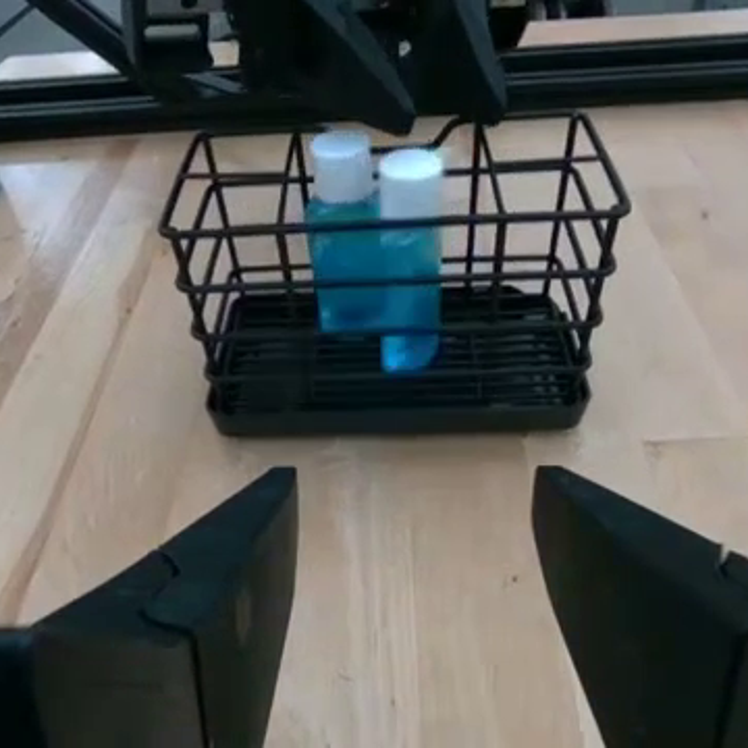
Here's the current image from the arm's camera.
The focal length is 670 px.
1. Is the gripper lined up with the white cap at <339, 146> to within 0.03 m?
No
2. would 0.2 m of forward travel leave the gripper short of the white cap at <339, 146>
No
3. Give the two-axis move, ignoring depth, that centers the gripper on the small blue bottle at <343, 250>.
Left by 0.013 m; up by 0.014 m
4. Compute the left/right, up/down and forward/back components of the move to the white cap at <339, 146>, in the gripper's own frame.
Left by 0.015 m; up by 0.049 m; forward by 0.159 m
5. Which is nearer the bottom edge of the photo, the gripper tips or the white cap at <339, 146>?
The gripper tips
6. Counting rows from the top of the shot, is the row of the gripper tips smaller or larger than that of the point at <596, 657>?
Smaller
